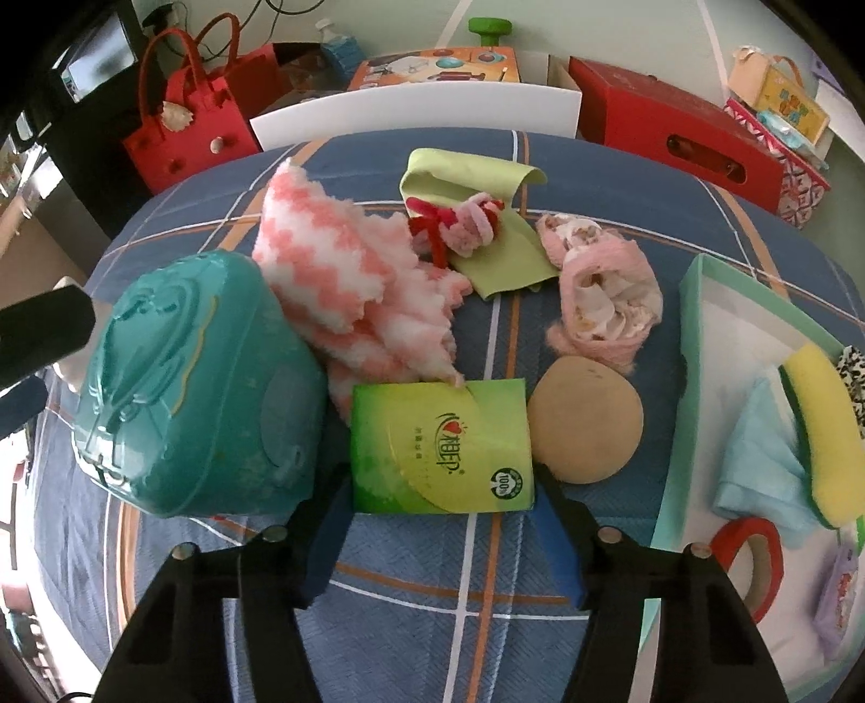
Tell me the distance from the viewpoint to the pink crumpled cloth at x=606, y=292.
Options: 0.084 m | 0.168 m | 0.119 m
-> 0.119 m
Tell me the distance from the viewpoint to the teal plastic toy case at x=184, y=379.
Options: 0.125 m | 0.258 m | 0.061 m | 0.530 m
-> 0.061 m
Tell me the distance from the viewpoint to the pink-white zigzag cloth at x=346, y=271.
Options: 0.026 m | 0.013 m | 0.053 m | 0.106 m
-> 0.106 m
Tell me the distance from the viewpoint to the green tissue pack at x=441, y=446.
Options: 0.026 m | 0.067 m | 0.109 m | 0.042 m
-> 0.109 m
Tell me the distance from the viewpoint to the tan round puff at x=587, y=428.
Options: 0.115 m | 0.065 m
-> 0.115 m
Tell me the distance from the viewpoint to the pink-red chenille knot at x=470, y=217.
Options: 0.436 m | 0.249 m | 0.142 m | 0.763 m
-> 0.142 m
